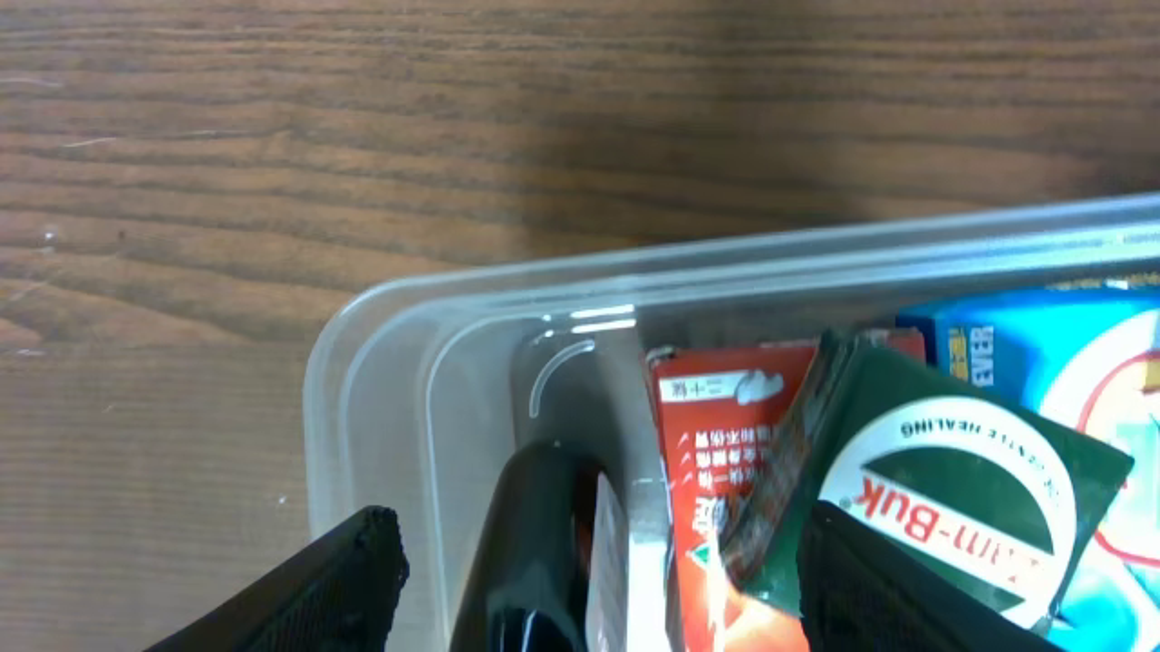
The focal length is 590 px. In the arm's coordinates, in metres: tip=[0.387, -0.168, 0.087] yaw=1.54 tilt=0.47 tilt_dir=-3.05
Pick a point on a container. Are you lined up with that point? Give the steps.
Container: pixel (473, 361)
Where the gripper would land: (595, 457)
Gap right in the picture ~ -0.041 m
Gap up in the picture ~ 0.023 m
Picture right, in the arm's axes = (cos(yaw), sin(yaw)) = (cos(1.54), sin(1.54)) = (0.031, 1.000)
Picture up, in the arm's axes = (-sin(yaw), cos(yaw)) = (-1.000, 0.031)
Move = gap right * picture right + gap up * picture up = -0.041 * (0.031, 1.000) + 0.023 * (-1.000, 0.031) = (-0.024, -0.040) m
Target = tip + move = (0.387, -0.168) + (-0.024, -0.040) = (0.363, -0.208) m
Length of the move = sqrt((-0.024)**2 + (-0.040)**2) = 0.047 m
Lined up (within 0.02 m)? 0.047 >= 0.02, so no
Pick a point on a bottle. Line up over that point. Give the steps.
Bottle: pixel (541, 605)
Where the gripper would land: (595, 457)
Gap right in the picture ~ -0.008 m
Gap up in the picture ~ -0.020 m
Picture right, in the arm's axes = (cos(yaw), sin(yaw)) = (cos(1.54), sin(1.54)) = (0.031, 1.000)
Picture up, in the arm's axes = (-sin(yaw), cos(yaw)) = (-1.000, 0.031)
Move = gap right * picture right + gap up * picture up = -0.008 * (0.031, 1.000) + (-0.020) * (-1.000, 0.031) = (0.020, -0.009) m
Target = tip + move = (0.387, -0.168) + (0.020, -0.009) = (0.407, -0.177) m
Length of the move = sqrt(0.020**2 + (-0.009)**2) = 0.022 m
Lined up already (within 0.02 m)? 0.022 >= 0.02, so no
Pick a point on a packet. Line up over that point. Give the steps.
Packet: pixel (985, 486)
Where the gripper would land: (595, 457)
Gap right in the picture ~ 0.081 m
Gap up in the picture ~ 0.002 m
Picture right, in the arm's axes = (cos(yaw), sin(yaw)) = (cos(1.54), sin(1.54)) = (0.031, 1.000)
Picture up, in the arm's axes = (-sin(yaw), cos(yaw)) = (-1.000, 0.031)
Move = gap right * picture right + gap up * picture up = 0.081 * (0.031, 1.000) + 0.002 * (-1.000, 0.031) = (0.001, 0.081) m
Target = tip + move = (0.387, -0.168) + (0.001, 0.081) = (0.388, -0.087) m
Length of the move = sqrt(0.001**2 + 0.081**2) = 0.081 m
Lined up already (within 0.02 m)? 0.081 >= 0.02, so no
